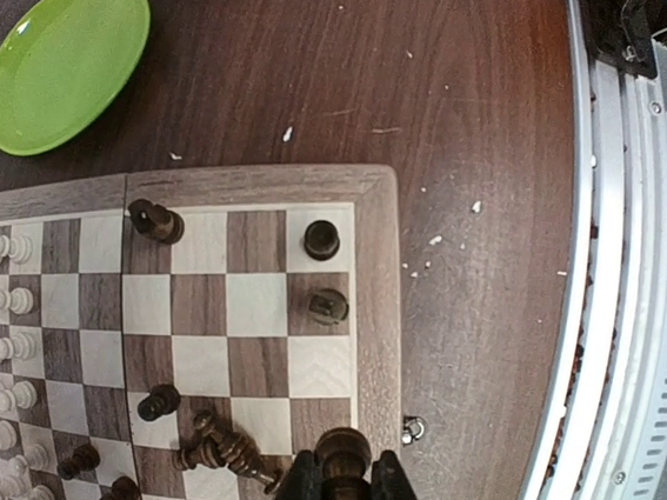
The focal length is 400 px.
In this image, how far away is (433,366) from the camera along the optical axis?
20.9 centimetres

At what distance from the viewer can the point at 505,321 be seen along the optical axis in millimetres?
212

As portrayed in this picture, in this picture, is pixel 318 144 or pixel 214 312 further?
pixel 318 144

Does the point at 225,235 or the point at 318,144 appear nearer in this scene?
the point at 225,235

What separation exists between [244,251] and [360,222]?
5.8cm

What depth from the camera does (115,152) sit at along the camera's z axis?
8.71 inches

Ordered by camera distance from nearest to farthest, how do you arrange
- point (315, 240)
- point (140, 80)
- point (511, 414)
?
1. point (315, 240)
2. point (511, 414)
3. point (140, 80)

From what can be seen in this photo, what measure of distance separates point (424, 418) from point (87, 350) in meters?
0.19

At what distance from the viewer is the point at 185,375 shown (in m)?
0.18

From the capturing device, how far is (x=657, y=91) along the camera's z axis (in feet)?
0.74

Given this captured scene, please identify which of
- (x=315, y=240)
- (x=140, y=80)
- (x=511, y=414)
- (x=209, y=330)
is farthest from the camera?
(x=140, y=80)

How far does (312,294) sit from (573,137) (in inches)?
7.86

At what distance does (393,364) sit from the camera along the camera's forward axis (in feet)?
0.61

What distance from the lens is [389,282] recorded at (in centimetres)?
18.9

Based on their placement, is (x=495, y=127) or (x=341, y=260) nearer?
(x=341, y=260)

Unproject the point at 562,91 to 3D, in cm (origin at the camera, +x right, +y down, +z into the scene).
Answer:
(15.8, -11.2, 22.9)

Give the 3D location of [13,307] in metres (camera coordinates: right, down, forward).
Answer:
(-0.182, 0.031, 0.174)

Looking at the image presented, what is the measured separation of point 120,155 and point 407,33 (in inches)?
7.86

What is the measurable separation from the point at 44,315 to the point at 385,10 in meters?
0.29

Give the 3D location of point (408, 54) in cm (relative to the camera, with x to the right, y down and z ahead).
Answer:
(4.7, -12.5, 22.9)

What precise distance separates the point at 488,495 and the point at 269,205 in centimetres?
21.5

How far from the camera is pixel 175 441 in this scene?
0.18m

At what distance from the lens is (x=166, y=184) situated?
0.632ft
